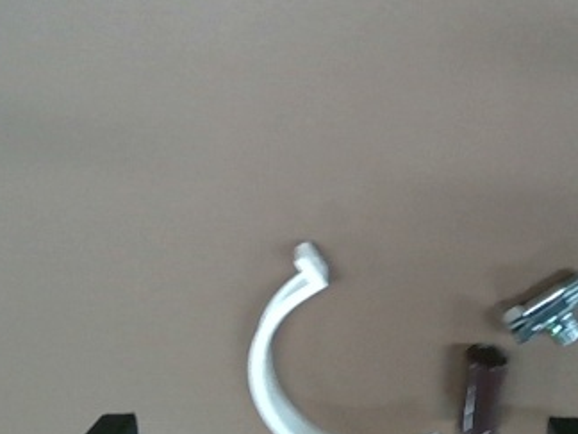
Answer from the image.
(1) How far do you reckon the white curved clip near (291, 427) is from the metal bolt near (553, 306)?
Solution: The segment joining the white curved clip near (291, 427) and the metal bolt near (553, 306) has a length of 20cm.
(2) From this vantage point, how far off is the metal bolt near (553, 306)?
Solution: From where the picture was taken, the metal bolt near (553, 306) is about 44cm away.
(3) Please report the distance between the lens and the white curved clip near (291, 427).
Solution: Seen from the camera, the white curved clip near (291, 427) lies at a depth of 50cm.
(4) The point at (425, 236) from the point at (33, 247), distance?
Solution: The vector from the point at (425, 236) to the point at (33, 247) has a length of 27cm.
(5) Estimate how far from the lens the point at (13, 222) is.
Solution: The depth of the point at (13, 222) is 49cm.
